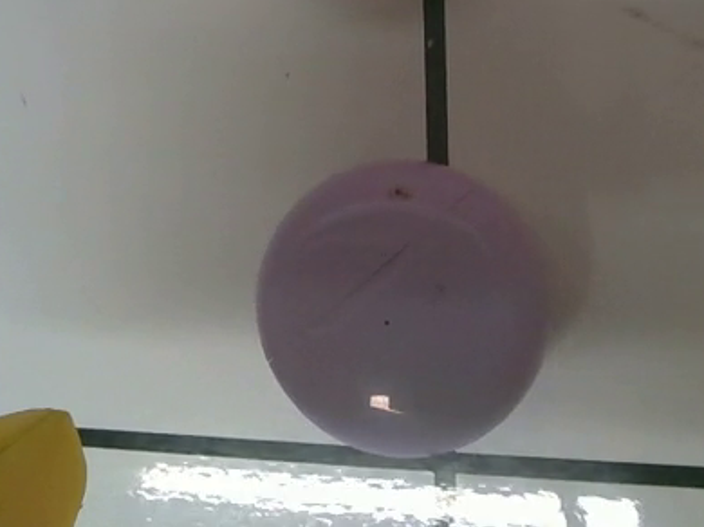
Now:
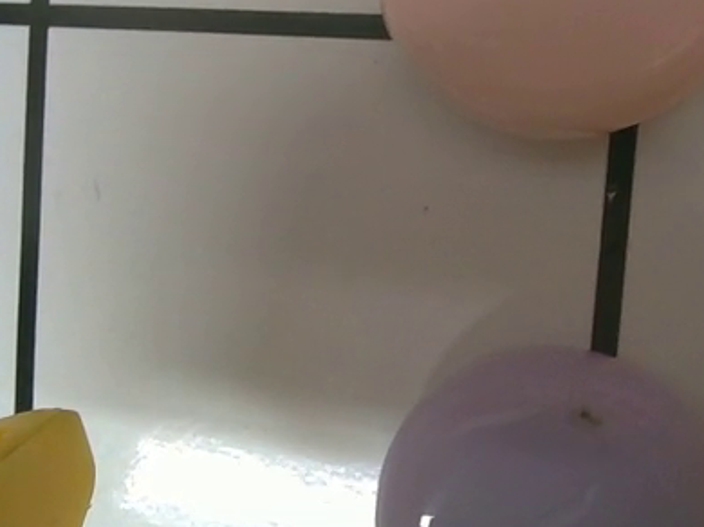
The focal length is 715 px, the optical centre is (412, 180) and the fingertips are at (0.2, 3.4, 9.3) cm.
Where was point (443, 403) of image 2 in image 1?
[296, 214]
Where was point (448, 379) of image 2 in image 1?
[303, 196]
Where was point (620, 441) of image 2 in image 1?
[426, 206]
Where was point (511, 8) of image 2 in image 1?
out of view
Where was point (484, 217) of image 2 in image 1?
[333, 74]
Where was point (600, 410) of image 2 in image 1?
[411, 187]
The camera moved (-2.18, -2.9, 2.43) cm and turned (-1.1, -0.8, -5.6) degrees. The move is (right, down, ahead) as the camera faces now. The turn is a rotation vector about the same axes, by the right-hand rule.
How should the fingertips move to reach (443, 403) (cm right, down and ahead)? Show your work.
Same point in image 1: (296, 214)
Lens distortion: small
Corrected for the turn = (296, 214) rotated by (1.1, 0.8, 5.6) degrees = (304, 189)
Parallax in y = 189 - 403 = -214 px
Pixels from centre = 189 - 180 = 9 px
Depth = (focal length * move down - pixels from centre * move ahead) / parallax = (715 * (-2.9) - 9 * 2.43) / (-214) = (-2073.5 - 21.87) / (-214) = -2095.37 / (-214) = 9.8 cm
Right of the camera = (x - centre x) * depth / focal length = (443 - 412) * 9.8 / 715 = 0.4 cm
Down from the camera = (y - centre y) * depth / focal length = (403 - 180) * 9.8 / 715 = 3.1 cm
From the fingertips = (right, down, depth) - fingertips = (0.4, 3.1, 9.8) - (0.2, 3.4, 9.3) = (0.2, -0.3, 0.5) cm
Would closing now pinch that exact spot? maybe
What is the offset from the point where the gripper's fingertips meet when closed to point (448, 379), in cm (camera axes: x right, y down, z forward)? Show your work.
Same point in image 1: (303, 196)
Lens distortion: small
Corrected for the turn = (303, 196) rotated by (1.1, 0.8, 5.6) degrees = (313, 172)
Parallax in y = 172 - 379 = -207 px
Pixels from centre = 172 - 180 = -8 px
Depth = (focal length * move down - pixels from centre * move ahead) / parallax = (715 * (-2.9) - (-8) * 2.43) / (-207) = (-2073.5 - (-19.44)) / (-207) = -2054.06 / (-207) = 9.9 cm
Right of the camera = (x - centre x) * depth / focal length = (448 - 412) * 9.9 / 715 = 0.5 cm
Down from the camera = (y - centre y) * depth / focal length = (379 - 180) * 9.9 / 715 = 2.8 cm
From the fingertips = (right, down, depth) - fingertips = (0.5, 2.8, 9.9) - (0.2, 3.4, 9.3) = (0.3, -0.6, 0.6) cm
Would closing now pinch that exact spot? maybe
